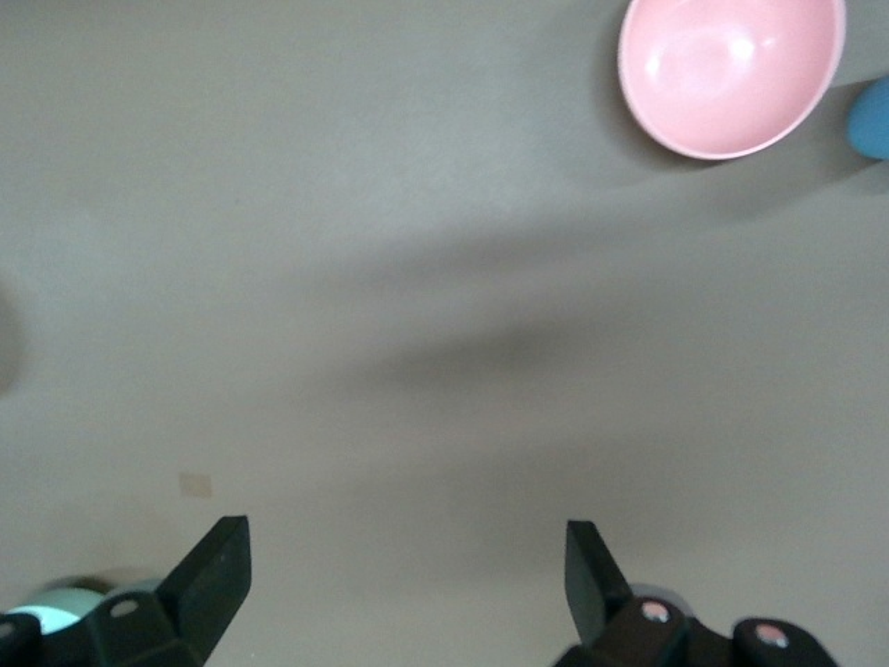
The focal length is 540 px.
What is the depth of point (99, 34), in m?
0.41
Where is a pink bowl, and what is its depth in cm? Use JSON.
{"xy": [720, 75], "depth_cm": 37.9}
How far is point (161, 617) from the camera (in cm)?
10.6
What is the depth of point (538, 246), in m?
0.43
